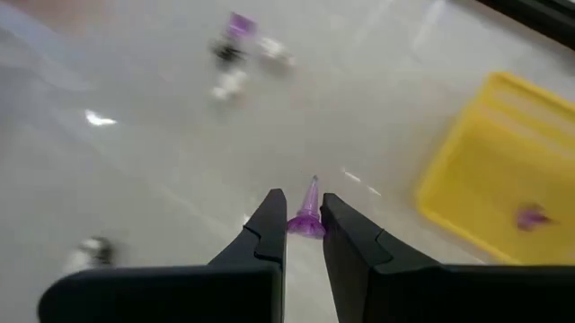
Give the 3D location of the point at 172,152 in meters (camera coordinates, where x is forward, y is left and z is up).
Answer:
(0.268, 0.105, 0.008)

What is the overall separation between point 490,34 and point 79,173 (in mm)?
396

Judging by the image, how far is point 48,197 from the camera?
0.899 ft

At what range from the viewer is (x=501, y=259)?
23.8 cm

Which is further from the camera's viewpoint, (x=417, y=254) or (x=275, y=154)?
(x=275, y=154)

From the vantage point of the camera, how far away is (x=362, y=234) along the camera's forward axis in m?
0.074

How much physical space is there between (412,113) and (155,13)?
0.258m

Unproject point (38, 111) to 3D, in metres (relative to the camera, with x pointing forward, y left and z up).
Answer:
(0.282, 0.242, 0.048)

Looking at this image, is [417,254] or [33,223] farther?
[33,223]

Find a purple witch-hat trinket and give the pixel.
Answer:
(305, 213)

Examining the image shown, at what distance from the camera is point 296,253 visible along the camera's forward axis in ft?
0.831

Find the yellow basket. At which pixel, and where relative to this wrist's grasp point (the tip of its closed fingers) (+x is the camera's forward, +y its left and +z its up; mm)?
[485,175], offset (135, -157, 7)

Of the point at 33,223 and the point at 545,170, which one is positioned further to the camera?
the point at 33,223

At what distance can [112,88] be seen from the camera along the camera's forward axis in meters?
0.277

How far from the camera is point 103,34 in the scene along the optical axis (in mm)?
283

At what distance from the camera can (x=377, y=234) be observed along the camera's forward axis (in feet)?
0.242

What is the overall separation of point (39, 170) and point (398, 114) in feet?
1.113

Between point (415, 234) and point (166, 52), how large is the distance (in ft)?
0.917

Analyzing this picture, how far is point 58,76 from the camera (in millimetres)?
283
